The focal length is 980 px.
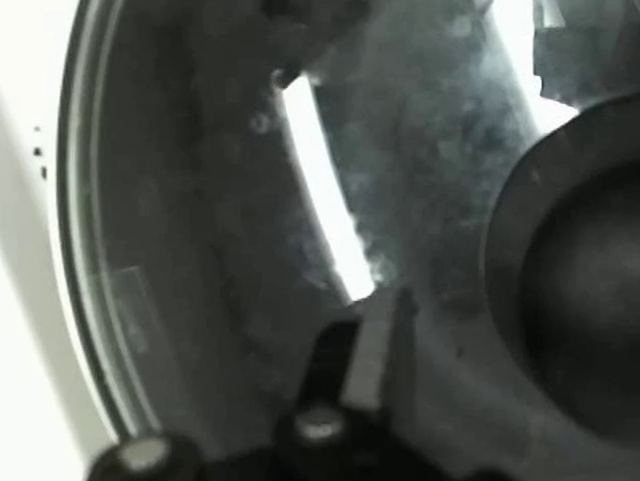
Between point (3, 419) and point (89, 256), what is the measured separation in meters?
0.171

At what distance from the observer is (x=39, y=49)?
1.121ft

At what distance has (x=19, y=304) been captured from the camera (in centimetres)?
35.7

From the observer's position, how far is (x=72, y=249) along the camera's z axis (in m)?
0.234

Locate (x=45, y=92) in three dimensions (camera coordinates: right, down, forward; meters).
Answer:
(-0.089, -0.050, 0.347)

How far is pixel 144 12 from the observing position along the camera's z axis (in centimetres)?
22.5

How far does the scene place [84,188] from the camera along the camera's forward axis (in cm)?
23.2

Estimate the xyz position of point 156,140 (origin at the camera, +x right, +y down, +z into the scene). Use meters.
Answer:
(-0.038, -0.024, 0.241)

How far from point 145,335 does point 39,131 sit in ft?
0.444

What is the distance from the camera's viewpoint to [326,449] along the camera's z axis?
11.3 cm

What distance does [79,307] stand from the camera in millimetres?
237

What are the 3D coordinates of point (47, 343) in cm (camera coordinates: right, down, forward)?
(-9.2, 3.5, 36.0)

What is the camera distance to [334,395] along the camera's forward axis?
12.6cm

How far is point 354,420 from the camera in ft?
0.386
